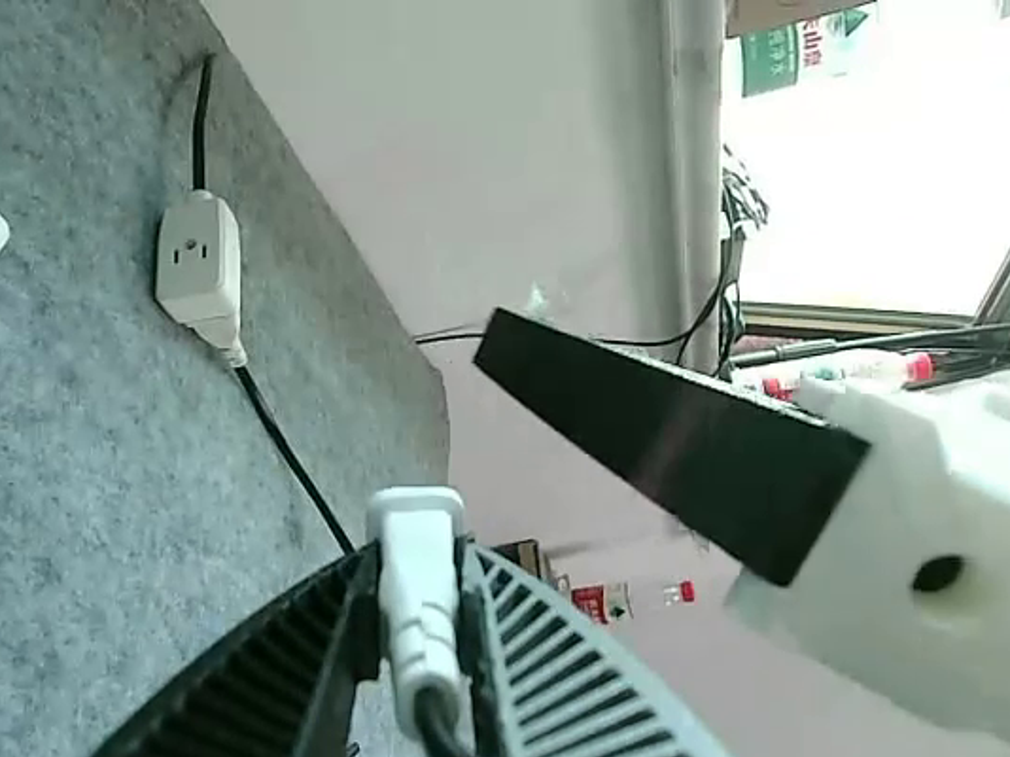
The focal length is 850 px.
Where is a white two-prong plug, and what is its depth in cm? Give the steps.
Pixel: (415, 570)
Edge pixels: (381, 613), (456, 613)
Size in the image = 456 - 381 = 75 px
True size: about 1.0 cm
Distance = focal length * true size / size in the image = 850 * 1.0 / 75 = 11.3 cm
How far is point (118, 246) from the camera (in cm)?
31.8
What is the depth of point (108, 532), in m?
0.276
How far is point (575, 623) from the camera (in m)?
0.108
